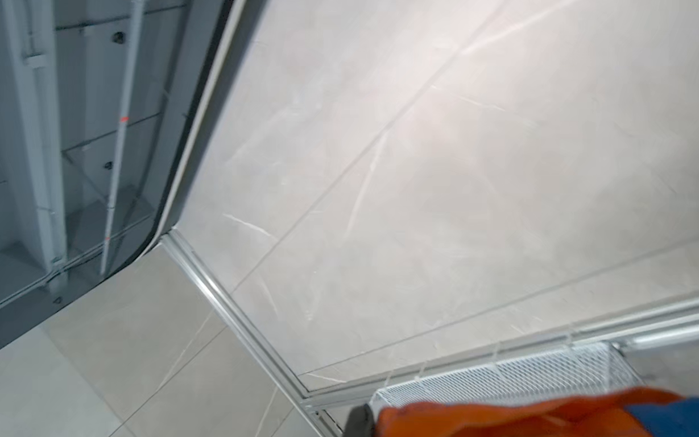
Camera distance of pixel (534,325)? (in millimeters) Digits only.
445
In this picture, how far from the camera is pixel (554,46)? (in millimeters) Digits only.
286
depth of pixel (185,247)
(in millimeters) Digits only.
933
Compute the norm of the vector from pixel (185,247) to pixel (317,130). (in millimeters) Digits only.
581
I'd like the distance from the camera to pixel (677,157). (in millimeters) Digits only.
274
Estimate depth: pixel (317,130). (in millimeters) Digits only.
493
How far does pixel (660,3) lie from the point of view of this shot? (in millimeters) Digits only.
238
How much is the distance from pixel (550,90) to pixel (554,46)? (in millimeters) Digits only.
32
